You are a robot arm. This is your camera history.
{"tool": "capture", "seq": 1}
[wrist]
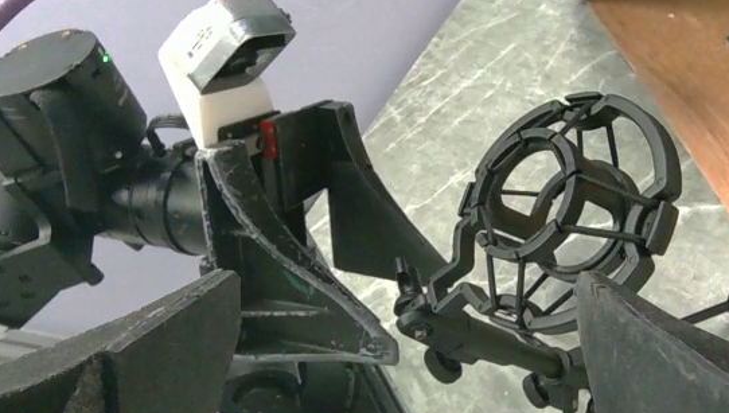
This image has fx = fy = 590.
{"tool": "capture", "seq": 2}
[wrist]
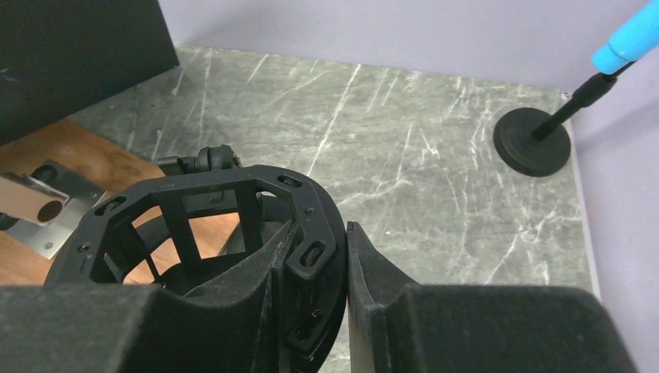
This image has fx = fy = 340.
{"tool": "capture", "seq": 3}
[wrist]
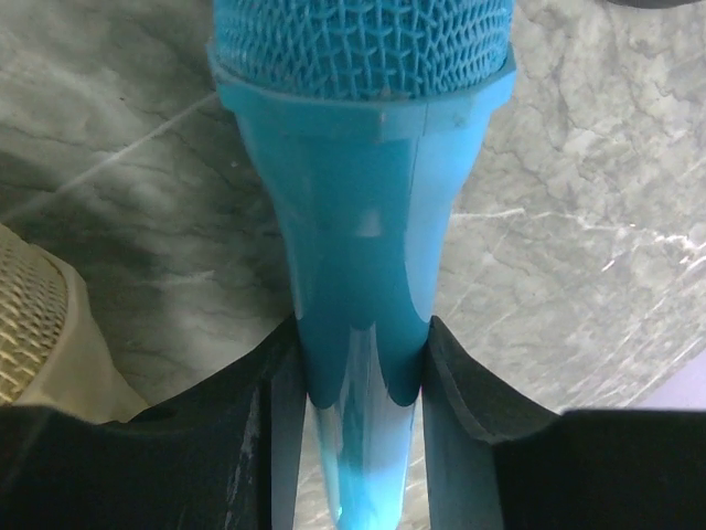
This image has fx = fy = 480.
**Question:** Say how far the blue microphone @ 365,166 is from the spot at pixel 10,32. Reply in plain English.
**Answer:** My estimate is 2.4 in.

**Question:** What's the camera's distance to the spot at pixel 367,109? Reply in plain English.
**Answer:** I'd estimate 2.7 in.

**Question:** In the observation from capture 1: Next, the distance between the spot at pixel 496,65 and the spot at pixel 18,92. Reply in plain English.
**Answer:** Estimated: 17.0 in.

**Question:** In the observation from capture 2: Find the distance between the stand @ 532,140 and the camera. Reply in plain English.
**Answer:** Approximately 19.0 in.

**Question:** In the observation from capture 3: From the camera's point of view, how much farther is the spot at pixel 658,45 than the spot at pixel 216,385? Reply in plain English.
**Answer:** About 2.1 in.

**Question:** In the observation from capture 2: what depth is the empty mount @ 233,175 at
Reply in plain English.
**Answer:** It's roughly 5.8 in from the lens.

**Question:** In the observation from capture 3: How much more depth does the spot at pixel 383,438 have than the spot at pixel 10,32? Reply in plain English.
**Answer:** Estimated 2.1 in.

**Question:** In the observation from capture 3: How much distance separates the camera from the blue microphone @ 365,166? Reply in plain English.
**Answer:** Looks like 3.0 in.

